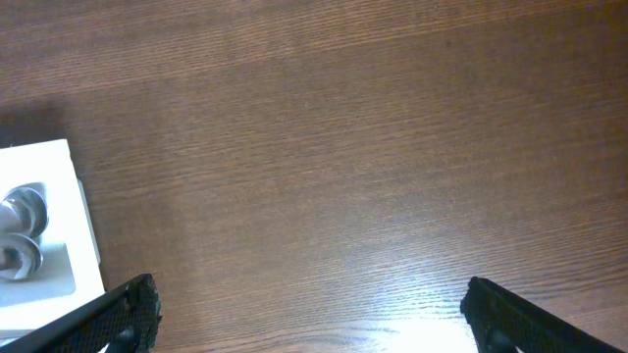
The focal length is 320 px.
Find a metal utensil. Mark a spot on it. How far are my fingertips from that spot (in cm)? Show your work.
Where the fingertips would meet: pixel (310, 292), depth ≈ 9.5 cm
Metal utensil: pixel (21, 253), depth ≈ 24.8 cm
Forward = object depth - fingertip depth = 24.8 - 9.5 = 15.3 cm
Right of the fingertips ≈ -22.8 cm
Down from the fingertips ≈ 2.7 cm
Distance = √(forward² + right² + down²) = √(15.3² + (-22.8)² + 2.7²) = 27.6 cm
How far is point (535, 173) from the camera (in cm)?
30.2
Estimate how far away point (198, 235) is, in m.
0.29
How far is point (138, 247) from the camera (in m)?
0.29
